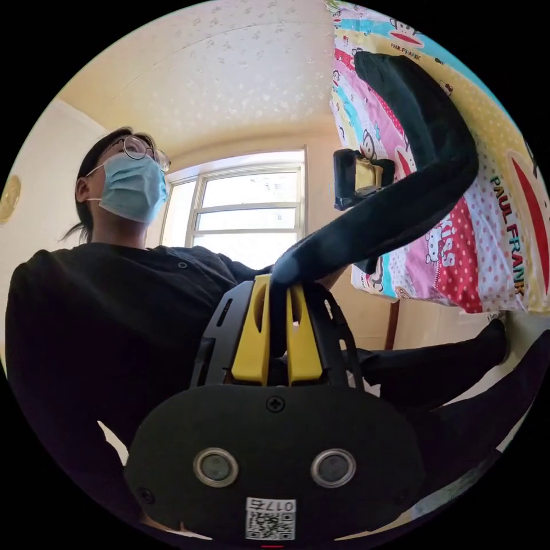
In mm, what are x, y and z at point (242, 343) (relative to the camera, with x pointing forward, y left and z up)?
(70, 15, -30)

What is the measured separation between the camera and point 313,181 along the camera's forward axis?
4.730ft

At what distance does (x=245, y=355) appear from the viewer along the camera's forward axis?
0.07 meters

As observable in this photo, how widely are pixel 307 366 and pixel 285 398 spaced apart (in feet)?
0.06

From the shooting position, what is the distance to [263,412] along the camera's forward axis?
4.1 cm

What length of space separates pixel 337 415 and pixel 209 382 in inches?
1.96

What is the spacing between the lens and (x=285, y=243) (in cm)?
171.9

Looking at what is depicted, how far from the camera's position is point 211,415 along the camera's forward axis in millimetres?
39

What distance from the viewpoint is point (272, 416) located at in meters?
0.04

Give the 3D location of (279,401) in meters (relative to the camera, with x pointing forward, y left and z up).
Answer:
(0.045, -0.001, -0.042)

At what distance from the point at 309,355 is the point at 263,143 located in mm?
2120

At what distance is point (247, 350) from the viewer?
0.219 feet

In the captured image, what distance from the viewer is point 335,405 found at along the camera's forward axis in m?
0.04

